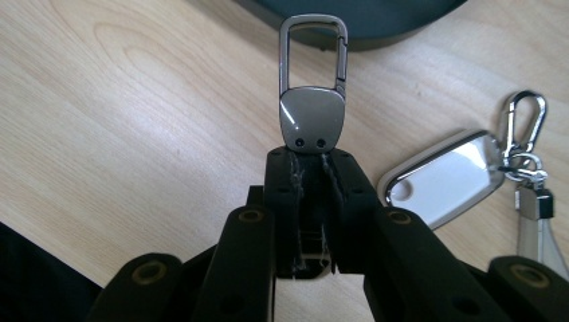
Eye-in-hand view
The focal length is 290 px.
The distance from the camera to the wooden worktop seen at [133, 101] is 171 millimetres.
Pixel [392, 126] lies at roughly 167 millimetres from the camera.
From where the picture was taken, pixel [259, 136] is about 171 millimetres away.
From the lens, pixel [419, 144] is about 168 millimetres away.
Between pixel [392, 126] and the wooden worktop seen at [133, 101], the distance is 152 millimetres.
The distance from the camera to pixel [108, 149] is 176 millimetres.
